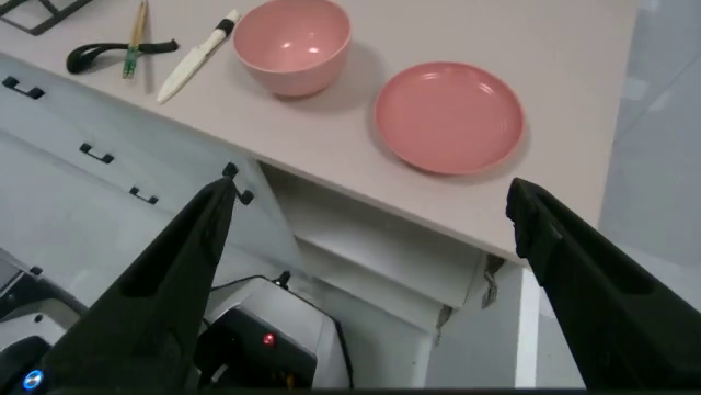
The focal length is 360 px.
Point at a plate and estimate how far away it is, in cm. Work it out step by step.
Location: (449, 115)
Edges: (375, 118), (524, 118)
Size in pixels = 524 - 375 = 149 px
Physical size ≈ 16.6 cm
Distance = focal length · physical size / size in pixels = 360 · 16.6 / 149 = 40.1 cm
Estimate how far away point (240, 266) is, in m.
1.181
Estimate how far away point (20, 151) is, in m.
1.495
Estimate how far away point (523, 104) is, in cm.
41.7
